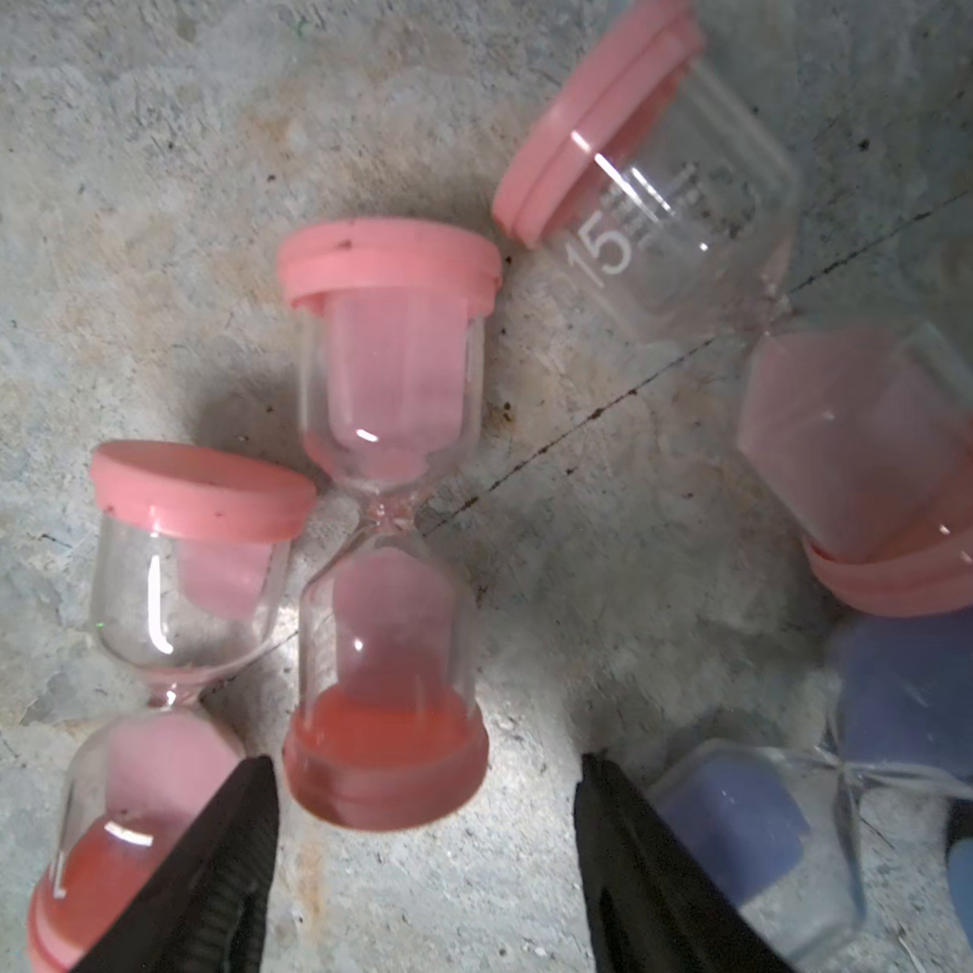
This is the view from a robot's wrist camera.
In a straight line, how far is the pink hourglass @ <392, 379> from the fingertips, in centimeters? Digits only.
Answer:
6.8
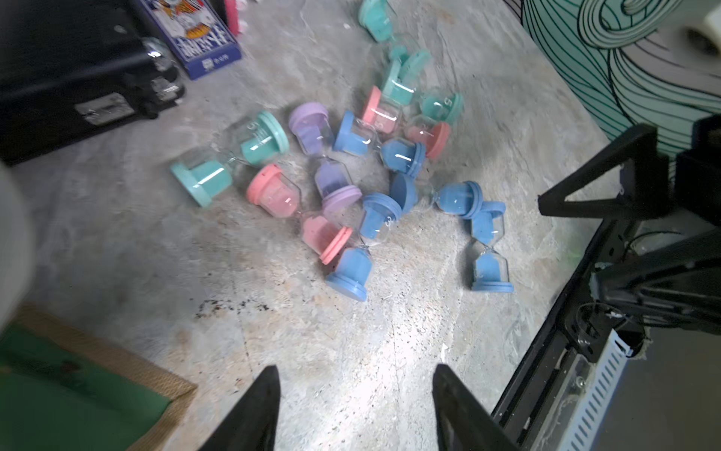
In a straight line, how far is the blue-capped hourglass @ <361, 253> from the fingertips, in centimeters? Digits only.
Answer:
16.4
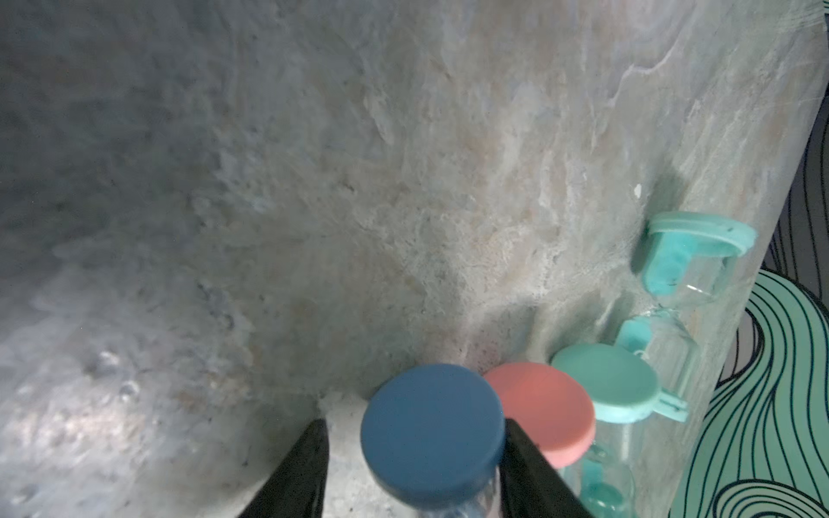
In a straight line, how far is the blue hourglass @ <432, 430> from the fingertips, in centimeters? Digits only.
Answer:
1.7
